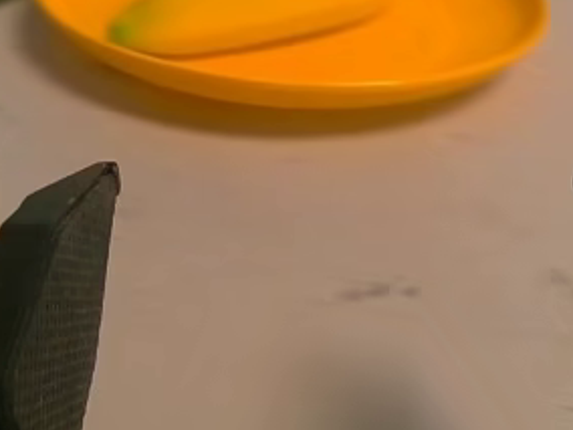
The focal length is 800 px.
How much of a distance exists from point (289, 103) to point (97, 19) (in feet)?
0.319

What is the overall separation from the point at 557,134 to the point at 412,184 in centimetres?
5.9

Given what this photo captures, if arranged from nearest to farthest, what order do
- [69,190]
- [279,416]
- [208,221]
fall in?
[69,190], [279,416], [208,221]

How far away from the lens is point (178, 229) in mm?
207

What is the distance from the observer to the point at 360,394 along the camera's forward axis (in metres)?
0.168

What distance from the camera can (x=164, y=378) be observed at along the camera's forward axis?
169 millimetres

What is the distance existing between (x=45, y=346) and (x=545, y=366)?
0.119 metres

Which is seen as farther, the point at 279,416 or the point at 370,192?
the point at 370,192

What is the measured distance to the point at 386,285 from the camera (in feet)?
0.636

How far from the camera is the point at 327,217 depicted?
214 millimetres

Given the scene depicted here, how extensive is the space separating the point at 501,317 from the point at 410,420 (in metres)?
0.039

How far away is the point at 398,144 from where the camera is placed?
0.800 feet

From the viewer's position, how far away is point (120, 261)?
196 millimetres

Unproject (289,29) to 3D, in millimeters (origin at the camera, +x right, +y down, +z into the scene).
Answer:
(1, -66, 278)

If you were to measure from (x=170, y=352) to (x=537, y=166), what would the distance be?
0.126 m

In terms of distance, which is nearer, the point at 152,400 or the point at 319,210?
the point at 152,400

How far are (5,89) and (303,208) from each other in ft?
0.375

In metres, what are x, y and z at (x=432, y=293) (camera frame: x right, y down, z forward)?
(0.035, 0.018, 0.192)

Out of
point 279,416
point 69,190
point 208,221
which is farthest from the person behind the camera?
point 208,221

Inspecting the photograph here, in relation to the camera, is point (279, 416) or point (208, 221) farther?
point (208, 221)

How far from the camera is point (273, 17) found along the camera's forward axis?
0.885 feet

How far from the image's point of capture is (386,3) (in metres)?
0.307

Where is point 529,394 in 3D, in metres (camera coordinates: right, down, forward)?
(0.051, 0.037, 0.170)
